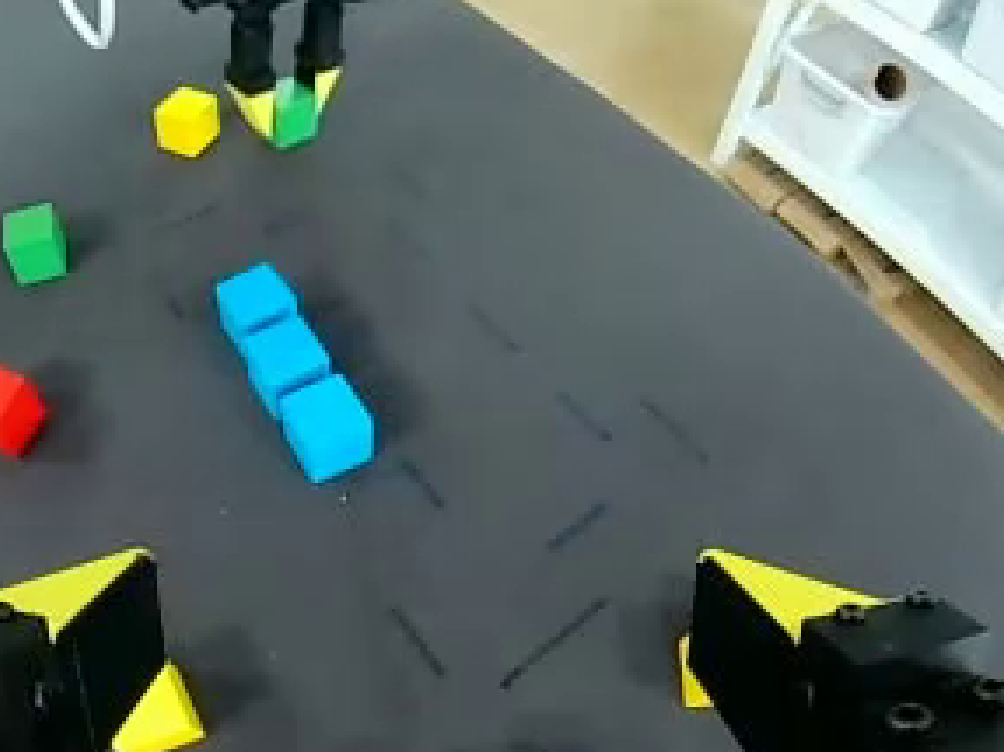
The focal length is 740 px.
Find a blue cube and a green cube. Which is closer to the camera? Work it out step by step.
Blue cube: pixel (327, 417), depth ≈ 30.2 cm
Green cube: pixel (29, 232), depth ≈ 35.5 cm
Compare the depths: 30.2 < 35.5
Answer: blue cube
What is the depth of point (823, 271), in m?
0.434
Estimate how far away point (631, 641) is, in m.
0.277
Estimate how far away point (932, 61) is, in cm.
113.3
